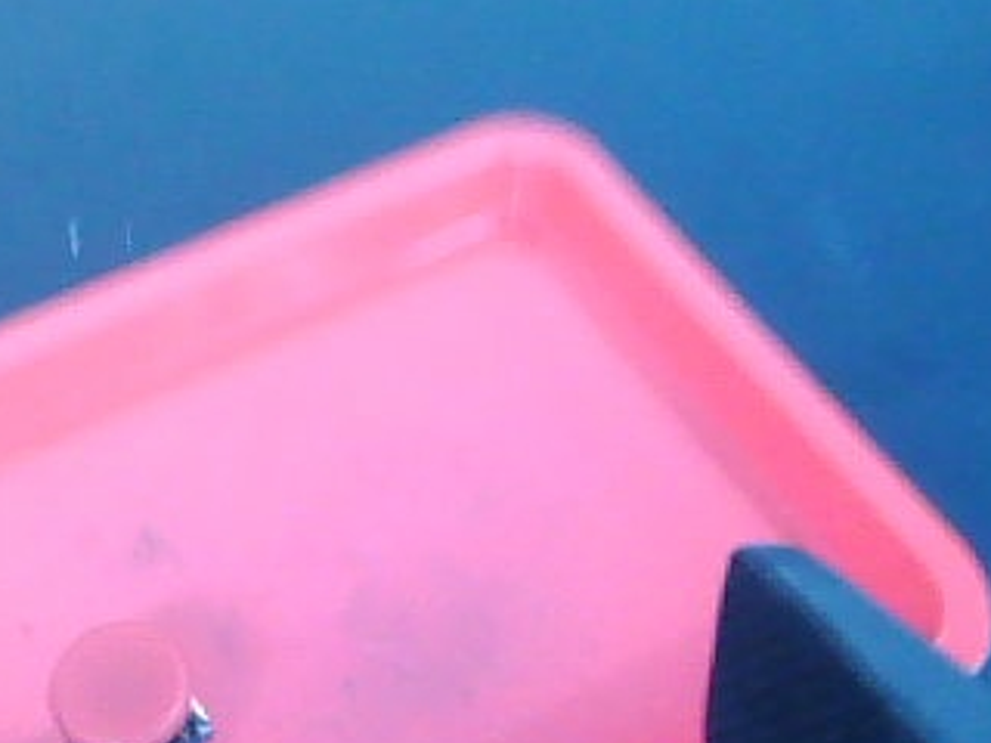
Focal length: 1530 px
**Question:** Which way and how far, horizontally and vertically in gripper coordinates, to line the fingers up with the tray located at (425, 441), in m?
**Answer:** 0.050 m right, 0.186 m down

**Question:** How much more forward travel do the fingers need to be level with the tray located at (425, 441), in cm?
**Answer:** 38.3 cm

